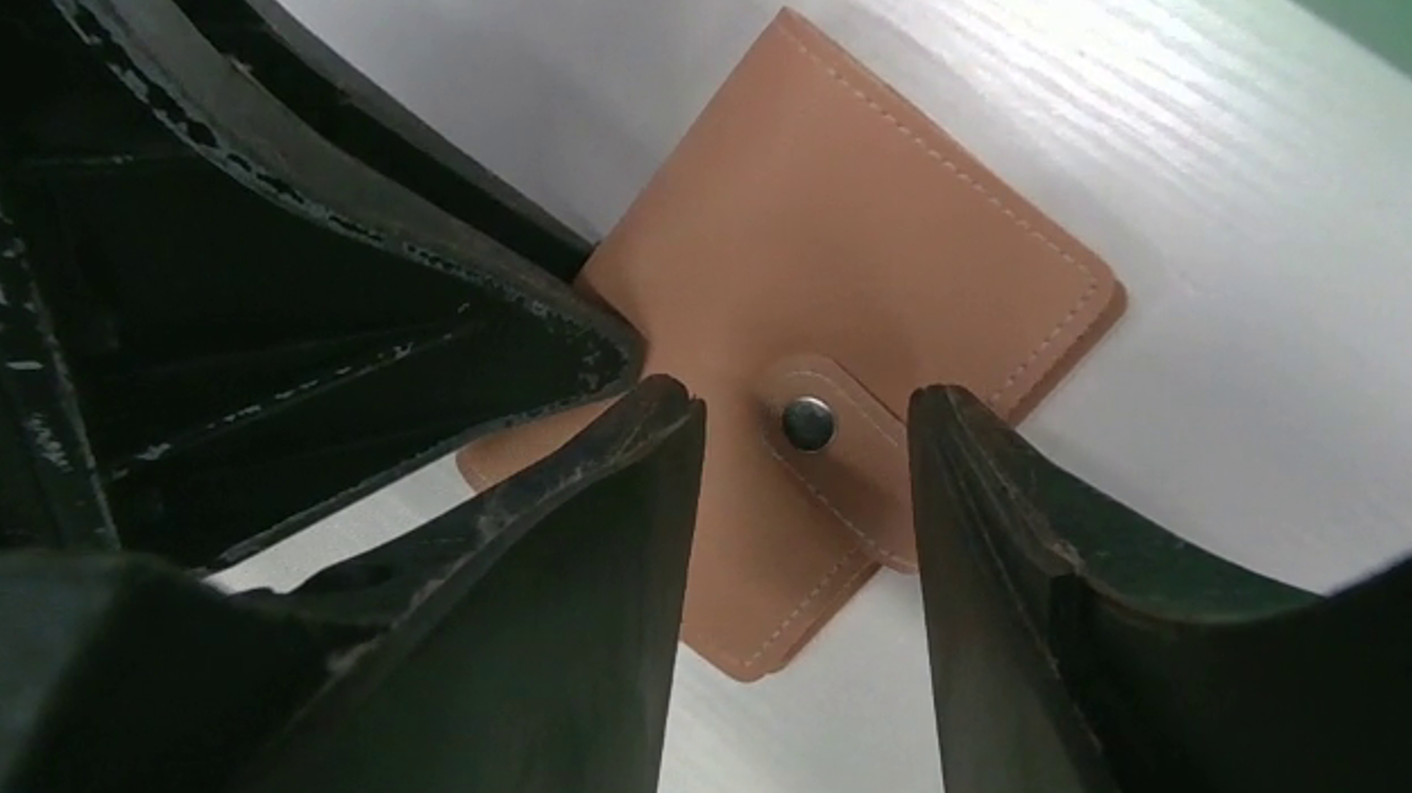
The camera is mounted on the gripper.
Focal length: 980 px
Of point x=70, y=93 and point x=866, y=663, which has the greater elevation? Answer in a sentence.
Of point x=70, y=93 and point x=866, y=663, point x=70, y=93 is higher.
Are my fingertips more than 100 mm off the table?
Nope
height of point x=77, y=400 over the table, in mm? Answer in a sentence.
Relative to the table, the height of point x=77, y=400 is 98 mm.
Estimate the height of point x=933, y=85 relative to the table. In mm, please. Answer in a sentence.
Relative to the table, the height of point x=933, y=85 is 0 mm.
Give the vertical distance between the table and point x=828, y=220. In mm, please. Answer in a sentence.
Point x=828, y=220 is 19 mm above the table.
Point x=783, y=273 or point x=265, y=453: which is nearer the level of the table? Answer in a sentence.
Of point x=783, y=273 and point x=265, y=453, point x=783, y=273 is lower.
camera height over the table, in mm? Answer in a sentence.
The lens's height over the table is 183 mm.
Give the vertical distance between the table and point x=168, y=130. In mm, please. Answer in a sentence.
Measured up from the table, point x=168, y=130 is at 99 mm.
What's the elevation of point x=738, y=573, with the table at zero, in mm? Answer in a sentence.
Point x=738, y=573 is 16 mm above the table.
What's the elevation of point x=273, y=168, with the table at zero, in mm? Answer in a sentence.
Point x=273, y=168 is 90 mm above the table.
